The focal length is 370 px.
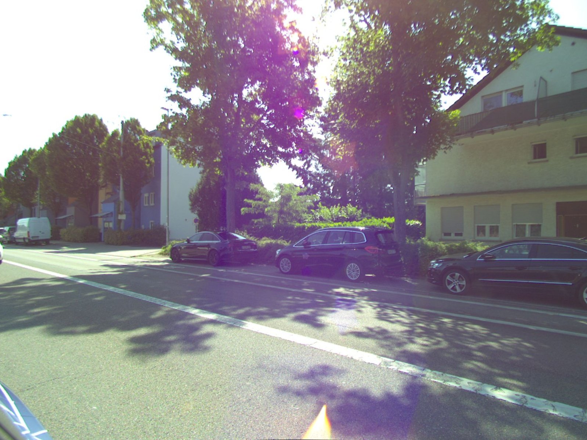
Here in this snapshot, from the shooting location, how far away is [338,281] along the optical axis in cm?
1105

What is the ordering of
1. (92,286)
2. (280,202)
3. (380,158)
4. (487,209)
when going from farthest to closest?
(280,202)
(487,209)
(380,158)
(92,286)

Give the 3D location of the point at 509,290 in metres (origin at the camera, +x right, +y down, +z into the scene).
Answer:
(4.86, 1.55, 8.13)

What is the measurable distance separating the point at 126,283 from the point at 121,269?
477 centimetres

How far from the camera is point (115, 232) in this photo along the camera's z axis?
1275 inches

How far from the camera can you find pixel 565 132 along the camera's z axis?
613 inches

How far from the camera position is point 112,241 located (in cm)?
3213

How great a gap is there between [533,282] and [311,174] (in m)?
29.3

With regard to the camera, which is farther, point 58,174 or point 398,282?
point 58,174

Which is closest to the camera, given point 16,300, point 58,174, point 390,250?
point 16,300

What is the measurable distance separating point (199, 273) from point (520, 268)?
31.8 ft

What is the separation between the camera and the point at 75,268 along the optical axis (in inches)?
534

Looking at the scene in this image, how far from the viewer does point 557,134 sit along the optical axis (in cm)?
1579

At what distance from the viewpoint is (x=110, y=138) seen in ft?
107

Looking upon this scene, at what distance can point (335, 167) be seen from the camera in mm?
35255

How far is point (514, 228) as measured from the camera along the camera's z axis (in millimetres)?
17078

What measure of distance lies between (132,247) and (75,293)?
24996mm

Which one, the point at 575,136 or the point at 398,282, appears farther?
the point at 575,136

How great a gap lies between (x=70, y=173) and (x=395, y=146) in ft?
117

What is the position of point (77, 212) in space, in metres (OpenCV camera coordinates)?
(-25.44, -0.88, 43.67)

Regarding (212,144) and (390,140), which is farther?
(212,144)

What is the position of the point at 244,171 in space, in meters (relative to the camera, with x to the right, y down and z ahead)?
(-2.86, -2.76, 21.46)

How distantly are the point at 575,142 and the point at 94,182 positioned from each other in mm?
40001
